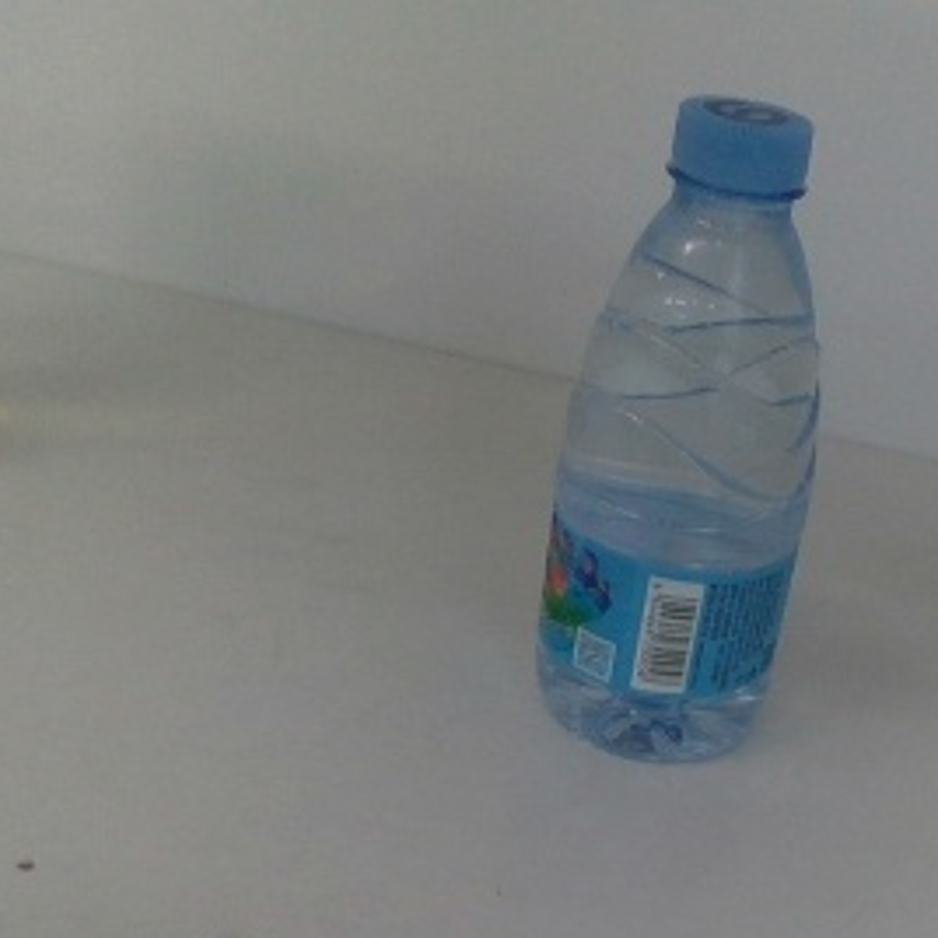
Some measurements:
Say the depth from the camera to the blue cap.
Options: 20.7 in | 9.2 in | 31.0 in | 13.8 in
13.8 in

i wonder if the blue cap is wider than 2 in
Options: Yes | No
No

